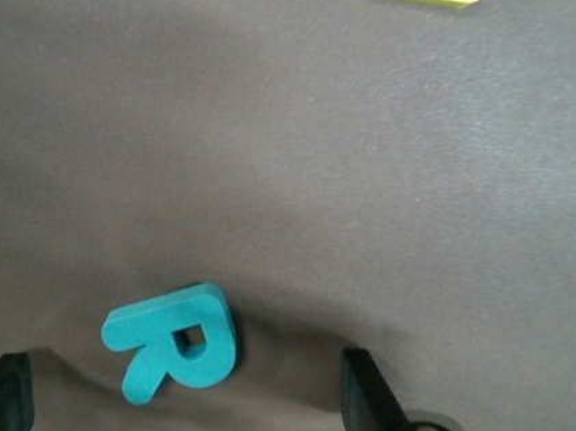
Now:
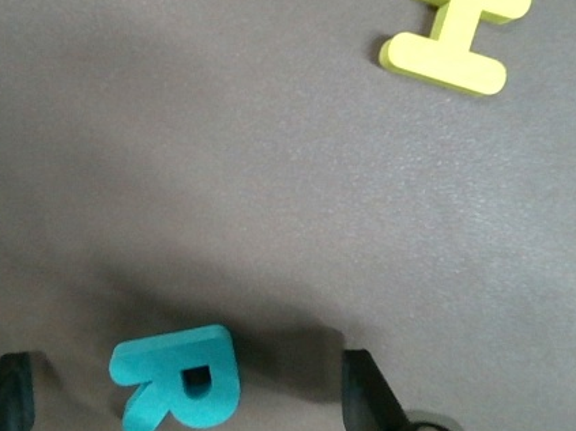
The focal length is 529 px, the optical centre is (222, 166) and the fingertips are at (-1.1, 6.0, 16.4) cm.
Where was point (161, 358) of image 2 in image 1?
[154, 321]
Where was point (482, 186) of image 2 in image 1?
[477, 107]
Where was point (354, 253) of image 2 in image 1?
[343, 195]
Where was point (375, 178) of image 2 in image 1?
[356, 112]
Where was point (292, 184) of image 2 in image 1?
[267, 128]
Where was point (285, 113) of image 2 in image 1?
[251, 54]
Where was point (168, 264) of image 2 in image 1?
[165, 239]
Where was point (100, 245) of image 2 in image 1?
[101, 226]
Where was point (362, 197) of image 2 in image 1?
[345, 134]
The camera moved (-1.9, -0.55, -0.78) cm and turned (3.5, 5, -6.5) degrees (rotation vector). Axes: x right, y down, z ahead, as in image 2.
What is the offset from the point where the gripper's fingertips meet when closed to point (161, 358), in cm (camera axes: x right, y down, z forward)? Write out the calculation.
Match in image 1: (154, 321)
Lens distortion: small
Corrected for the turn = (154, 321) rotated by (-3.5, -5, 6.5) degrees = (85, 348)
Disparity in x = 85 - 161 = -76 px
Pixels from centre = 85 - 222 = -137 px
Depth = (focal length · move right - pixels from centre · move ahead) / disparity = (529 · (-1.9) - (-137) · (-0.78)) / (-76) = (-1005.1 - 106.86) / (-76) = -1111.96 / (-76) = 14.6 cm
Right of the camera = (x - centre x) · depth / focal length = (161 - 222) · 14.6 / 529 = -1.7 cm
Down from the camera = (y - centre y) · depth / focal length = (358 - 166) · 14.6 / 529 = 5.3 cm
Offset = (right, down, depth) - fingertips = (-1.7, 5.3, 14.6) - (-1.1, 6.0, 16.4) = (-0.6, -0.7, -1.8) cm
If I closed now, would that point be between the fingertips? yes
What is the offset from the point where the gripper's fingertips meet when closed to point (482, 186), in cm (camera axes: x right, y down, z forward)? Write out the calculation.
Match in image 1: (477, 107)
Lens distortion: small
Corrected for the turn = (477, 107) rotated by (-3.5, -5, 6.5) degrees = (425, 167)
Disparity in x = 425 - 482 = -57 px
Pixels from centre = 425 - 222 = 203 px
Depth = (focal length · move right - pixels from centre · move ahead) / disparity = (529 · (-1.9) - 203 · (-0.78)) / (-57) = (-1005.1 - (-158.34)) / (-57) = -846.76 / (-57) = 14.9 cm
Right of the camera = (x - centre x) · depth / focal length = (482 - 222) · 14.9 / 529 = 7.3 cm
Down from the camera = (y - centre y) · depth / focal length = (186 - 166) · 14.9 / 529 = 0.6 cm
Offset = (right, down, depth) - fingertips = (7.3, 0.6, 14.9) - (-1.1, 6.0, 16.4) = (8.4, -5.4, -1.5) cm
If I closed now, would that point be between the fingertips? no
